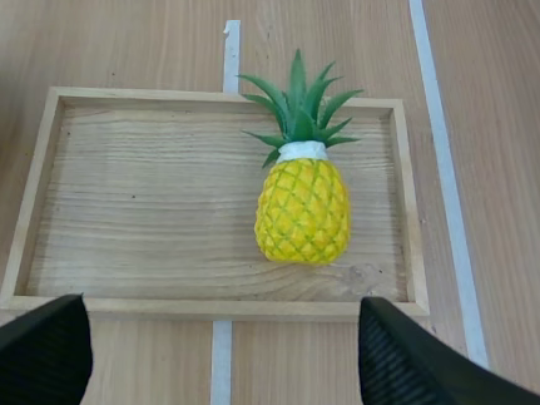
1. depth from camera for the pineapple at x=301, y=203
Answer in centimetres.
Approximately 28.1 cm.
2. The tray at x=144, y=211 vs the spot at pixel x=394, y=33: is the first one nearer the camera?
yes
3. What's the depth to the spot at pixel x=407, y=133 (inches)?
Around 13.8 in.
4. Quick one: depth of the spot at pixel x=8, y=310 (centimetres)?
It's about 30.0 cm away.
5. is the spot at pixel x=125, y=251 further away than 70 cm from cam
no
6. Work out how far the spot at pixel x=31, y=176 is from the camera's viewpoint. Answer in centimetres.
It's 32.8 cm away.
